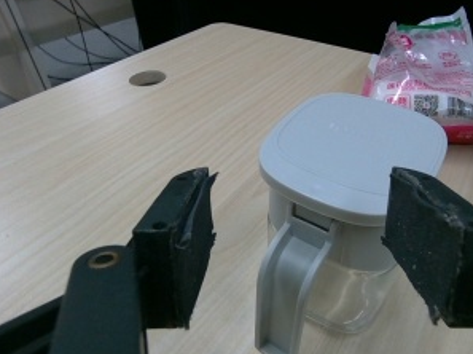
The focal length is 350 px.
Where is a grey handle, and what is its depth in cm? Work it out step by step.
Position in the image: (285, 284)
Opposite edges: (259, 276), (307, 292)
Apparent size = √((307 − 259)² + (292 − 276)²) = 51 px
Physical size ≈ 2.1 cm
Depth = focal length × physical size ÷ apparent size = 350 × 2.1 ÷ 51 = 14.4 cm
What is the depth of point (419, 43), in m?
0.393
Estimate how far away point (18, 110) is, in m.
0.405
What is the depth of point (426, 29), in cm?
40.8
